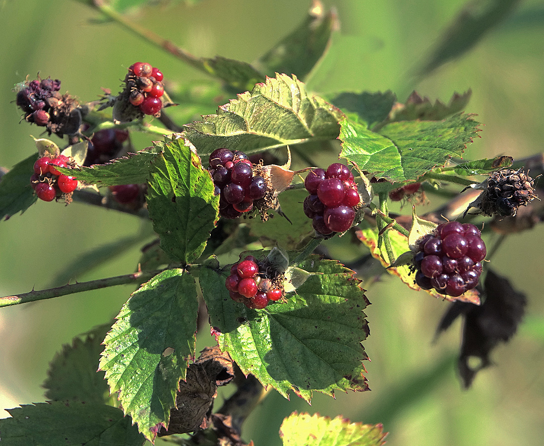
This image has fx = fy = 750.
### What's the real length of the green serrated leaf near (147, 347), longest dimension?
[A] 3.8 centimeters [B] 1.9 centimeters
A

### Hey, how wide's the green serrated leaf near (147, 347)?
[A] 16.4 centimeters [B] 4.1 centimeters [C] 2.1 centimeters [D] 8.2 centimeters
C

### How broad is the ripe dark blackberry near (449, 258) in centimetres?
1.7 centimeters

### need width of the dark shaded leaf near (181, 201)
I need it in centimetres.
1.7 centimeters

